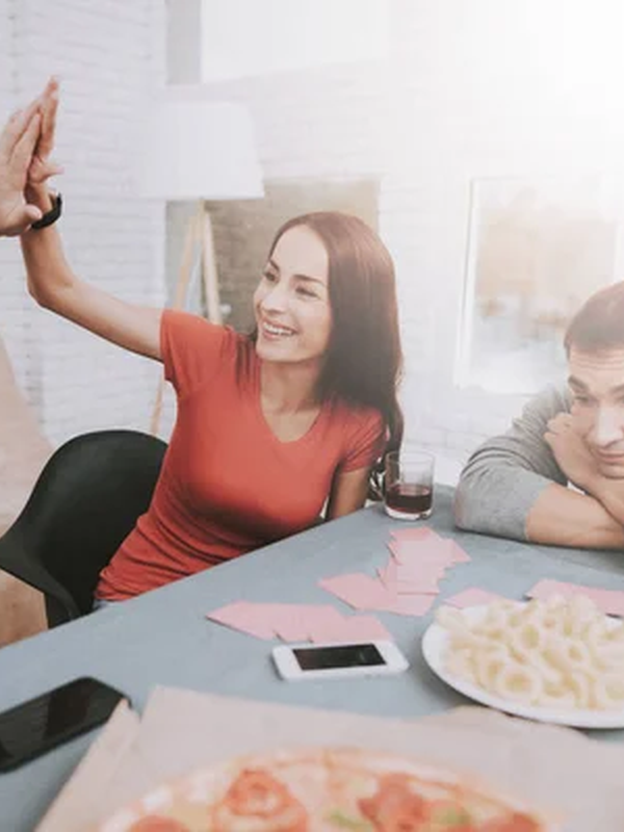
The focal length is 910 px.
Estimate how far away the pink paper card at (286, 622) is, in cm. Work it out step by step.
Edge pixels: (270, 622), (308, 622)
True size across the line of sight: about 4.9 cm
Size in the image = 308 - 270 = 38 px
Distance = focal length * true size / size in the image = 910 * 4.9 / 38 = 117.3 cm
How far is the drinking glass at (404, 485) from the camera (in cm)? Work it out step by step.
Edge pixels: (407, 450), (407, 520)
True size across the line of sight: about 12.5 cm
Size in the image = 520 - 450 = 70 px
Distance = focal length * true size / size in the image = 910 * 12.5 / 70 = 162.5 cm
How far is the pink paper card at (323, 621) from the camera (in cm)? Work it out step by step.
Edge pixels: (325, 605), (325, 642)
True size across the line of sight: about 4.8 cm
Size in the image = 642 - 605 = 37 px
Distance = focal length * true size / size in the image = 910 * 4.8 / 37 = 118.1 cm
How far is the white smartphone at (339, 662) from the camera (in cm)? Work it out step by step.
Edge pixels: (273, 664), (405, 658)
True size across the line of sight: about 15.2 cm
Size in the image = sqrt((405 - 273)^2 + (664 - 658)^2) = 132 px
Distance = focal length * true size / size in the image = 910 * 15.2 / 132 = 104.8 cm
